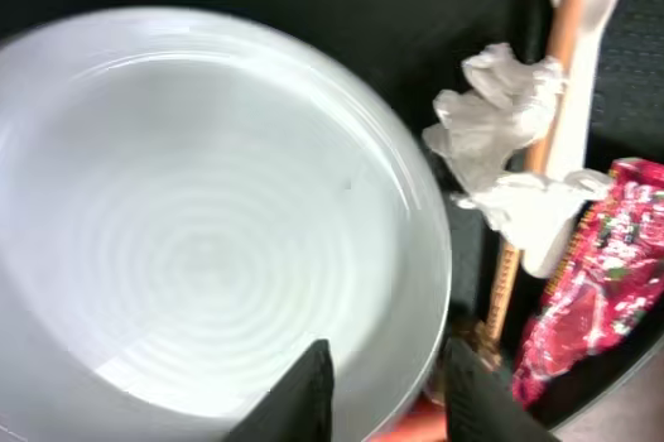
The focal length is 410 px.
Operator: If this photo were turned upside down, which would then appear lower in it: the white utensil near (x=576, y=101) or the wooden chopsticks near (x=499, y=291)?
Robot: the white utensil
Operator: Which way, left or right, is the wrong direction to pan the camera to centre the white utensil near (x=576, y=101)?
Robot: left
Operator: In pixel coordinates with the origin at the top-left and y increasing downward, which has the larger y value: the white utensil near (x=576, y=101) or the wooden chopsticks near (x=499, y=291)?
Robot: the wooden chopsticks
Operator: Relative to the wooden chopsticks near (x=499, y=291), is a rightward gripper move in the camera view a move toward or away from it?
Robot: toward
